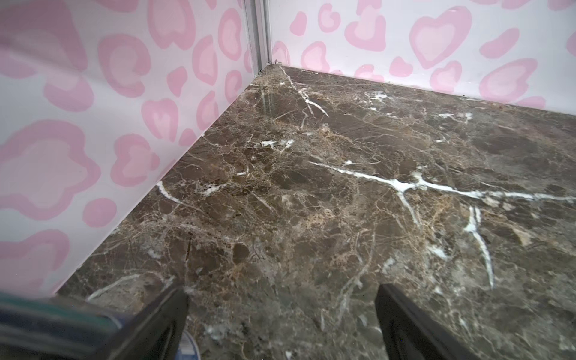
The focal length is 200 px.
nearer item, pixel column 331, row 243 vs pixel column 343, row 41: pixel column 331, row 243
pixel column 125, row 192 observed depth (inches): 9.9
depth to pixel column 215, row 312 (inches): 6.3
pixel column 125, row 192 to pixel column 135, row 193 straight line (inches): 0.4
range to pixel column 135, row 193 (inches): 10.3
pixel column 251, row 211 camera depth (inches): 8.4
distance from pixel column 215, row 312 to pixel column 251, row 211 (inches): 3.4
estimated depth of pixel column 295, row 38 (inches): 15.5
